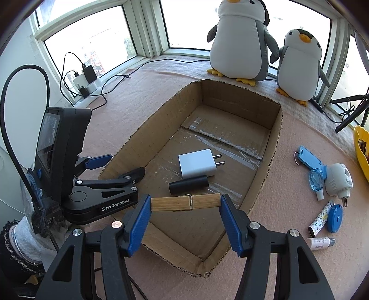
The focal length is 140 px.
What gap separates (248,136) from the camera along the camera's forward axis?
224 millimetres

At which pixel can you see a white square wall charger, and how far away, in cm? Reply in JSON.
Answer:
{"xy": [198, 165], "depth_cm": 18.5}

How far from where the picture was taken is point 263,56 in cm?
25.2

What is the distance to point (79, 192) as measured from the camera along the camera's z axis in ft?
0.353

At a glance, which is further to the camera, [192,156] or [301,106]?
[301,106]

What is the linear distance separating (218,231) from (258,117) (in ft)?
0.659

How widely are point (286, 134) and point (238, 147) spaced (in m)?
0.120

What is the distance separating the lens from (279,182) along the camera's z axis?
0.602 ft

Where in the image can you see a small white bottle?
[320,243]

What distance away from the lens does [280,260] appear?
0.052 meters

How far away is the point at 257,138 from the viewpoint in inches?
8.69

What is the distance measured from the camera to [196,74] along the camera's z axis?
0.375 meters

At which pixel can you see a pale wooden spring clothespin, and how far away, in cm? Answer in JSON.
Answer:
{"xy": [184, 202], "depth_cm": 10.9}

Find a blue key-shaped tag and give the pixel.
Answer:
(309, 159)

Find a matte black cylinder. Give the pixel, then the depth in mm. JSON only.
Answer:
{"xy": [188, 184], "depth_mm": 180}

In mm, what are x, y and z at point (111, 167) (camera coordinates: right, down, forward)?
(-97, 10, 169)

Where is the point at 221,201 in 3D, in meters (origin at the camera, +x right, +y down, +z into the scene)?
(0.029, 0.033, 0.108)

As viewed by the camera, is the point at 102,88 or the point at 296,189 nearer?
the point at 296,189

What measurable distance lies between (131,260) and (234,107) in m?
0.308

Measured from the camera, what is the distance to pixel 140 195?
0.198 meters

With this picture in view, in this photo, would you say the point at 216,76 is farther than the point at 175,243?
Yes

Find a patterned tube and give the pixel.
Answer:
[319, 218]

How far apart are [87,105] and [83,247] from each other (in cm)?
48.9
